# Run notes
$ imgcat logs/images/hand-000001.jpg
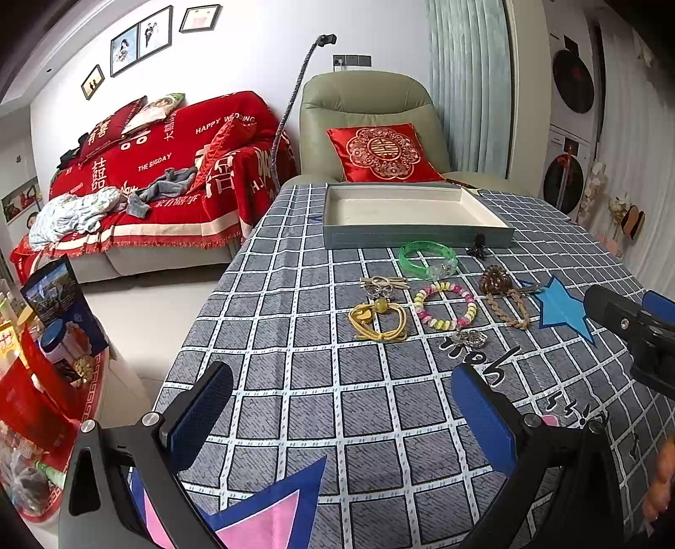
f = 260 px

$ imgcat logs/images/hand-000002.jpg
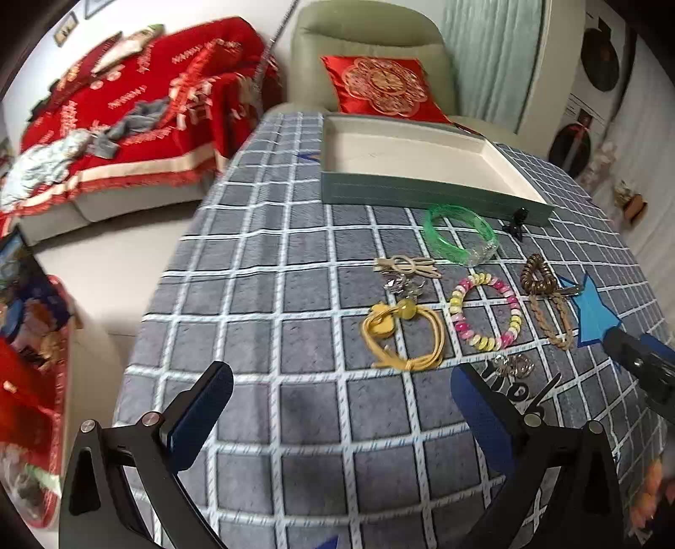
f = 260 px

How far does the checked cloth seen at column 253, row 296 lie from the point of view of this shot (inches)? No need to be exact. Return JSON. {"value_in": 7}
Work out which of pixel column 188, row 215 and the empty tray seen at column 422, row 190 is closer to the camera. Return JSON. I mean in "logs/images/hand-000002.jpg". {"value": "empty tray seen at column 422, row 190"}
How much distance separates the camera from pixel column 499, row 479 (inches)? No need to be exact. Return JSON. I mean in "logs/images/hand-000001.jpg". {"value_in": 4}
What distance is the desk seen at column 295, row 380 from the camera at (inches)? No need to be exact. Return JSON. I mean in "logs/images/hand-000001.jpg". {"value_in": 8}
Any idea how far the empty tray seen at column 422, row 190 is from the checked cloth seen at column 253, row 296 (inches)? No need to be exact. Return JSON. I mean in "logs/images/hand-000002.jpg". {"value_in": 7}
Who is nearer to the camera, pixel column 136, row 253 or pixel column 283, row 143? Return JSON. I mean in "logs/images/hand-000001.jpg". {"value": "pixel column 136, row 253"}
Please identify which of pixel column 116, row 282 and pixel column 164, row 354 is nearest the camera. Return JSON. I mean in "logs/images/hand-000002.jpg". {"value": "pixel column 164, row 354"}
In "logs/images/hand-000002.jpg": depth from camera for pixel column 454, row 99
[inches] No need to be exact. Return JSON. {"value_in": 36}
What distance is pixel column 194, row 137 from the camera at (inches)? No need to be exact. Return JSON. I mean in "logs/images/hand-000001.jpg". {"value_in": 48}
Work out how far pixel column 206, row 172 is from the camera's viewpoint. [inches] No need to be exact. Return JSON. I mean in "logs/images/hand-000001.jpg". {"value_in": 37}
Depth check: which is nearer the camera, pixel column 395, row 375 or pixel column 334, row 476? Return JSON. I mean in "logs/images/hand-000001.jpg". {"value": "pixel column 334, row 476"}
